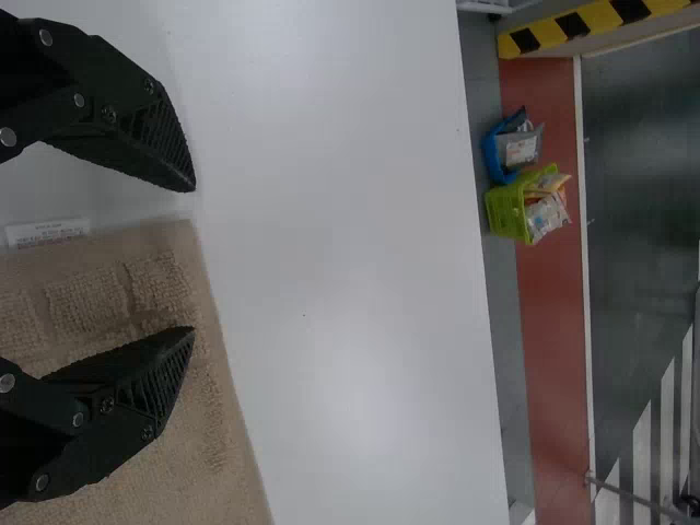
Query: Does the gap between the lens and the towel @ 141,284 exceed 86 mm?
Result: yes
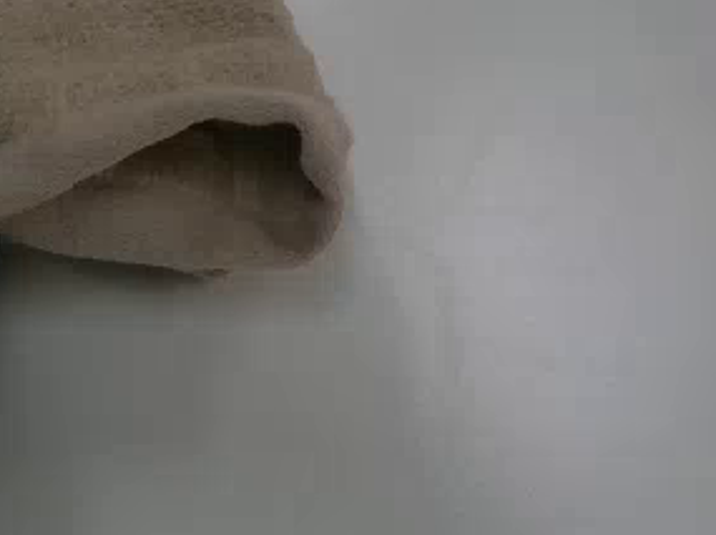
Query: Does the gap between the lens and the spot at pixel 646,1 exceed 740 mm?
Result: no
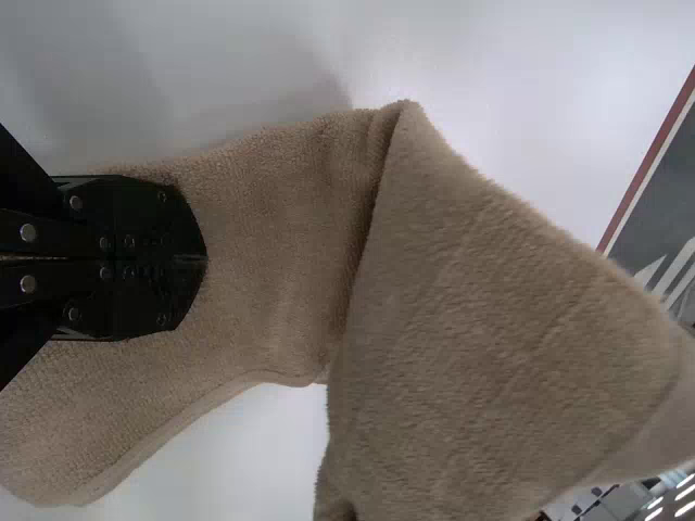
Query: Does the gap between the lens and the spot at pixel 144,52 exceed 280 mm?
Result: no
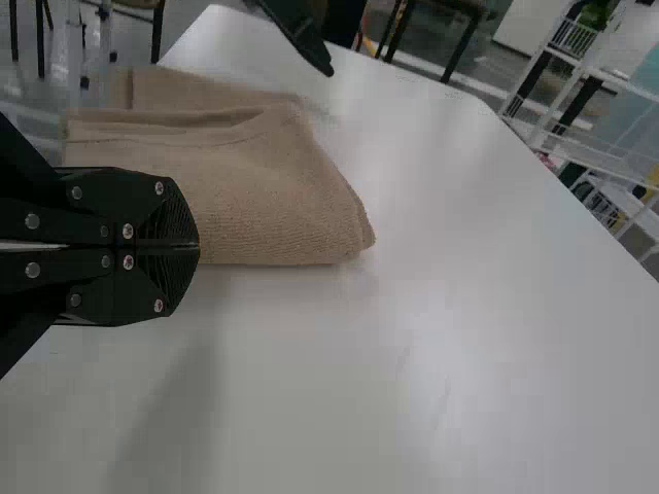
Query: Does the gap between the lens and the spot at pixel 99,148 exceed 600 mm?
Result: no
